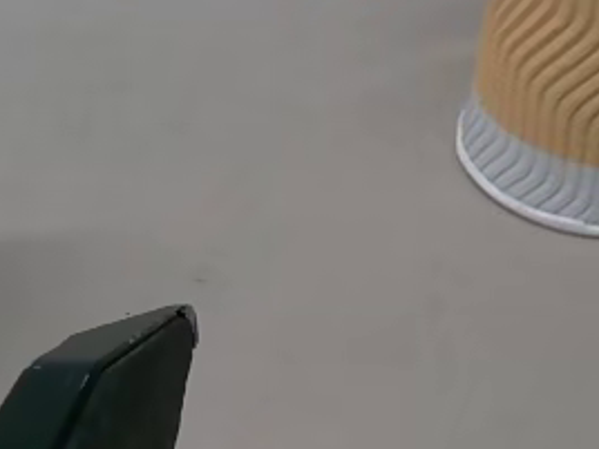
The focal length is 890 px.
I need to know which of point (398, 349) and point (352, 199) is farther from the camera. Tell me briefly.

Of the two, point (398, 349) and point (352, 199), the farther is point (352, 199).

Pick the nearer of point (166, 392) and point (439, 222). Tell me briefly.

Of the two, point (166, 392) and point (439, 222), the one nearest the camera is point (166, 392).

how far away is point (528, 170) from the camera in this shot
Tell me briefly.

The range from the camera to point (528, 170) is 0.211 m.

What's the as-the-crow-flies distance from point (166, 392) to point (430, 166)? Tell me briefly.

Straight-line distance, point (166, 392) to point (430, 166): 0.149 m.

